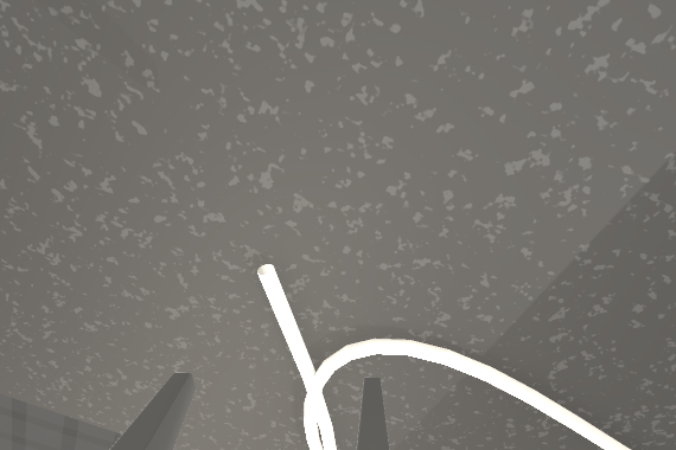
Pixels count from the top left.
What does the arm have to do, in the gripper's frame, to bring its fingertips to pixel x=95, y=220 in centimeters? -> 6.9 cm to the left, 1.6 cm up and 5.1 cm forward, relative to the hand.
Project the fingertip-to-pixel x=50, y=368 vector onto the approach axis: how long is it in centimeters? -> 6.0 cm ahead.
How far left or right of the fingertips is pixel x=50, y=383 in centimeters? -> 12.2 cm to the left.
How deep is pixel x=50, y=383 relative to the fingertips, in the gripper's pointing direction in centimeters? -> Close to 6.1 cm.
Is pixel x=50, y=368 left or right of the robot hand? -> That's left.
